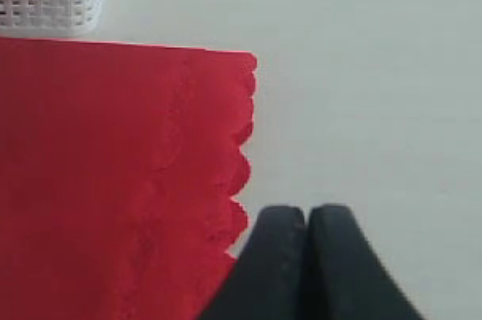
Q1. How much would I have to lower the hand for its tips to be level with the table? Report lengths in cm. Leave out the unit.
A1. 18

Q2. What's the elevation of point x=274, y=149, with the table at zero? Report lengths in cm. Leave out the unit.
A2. 0

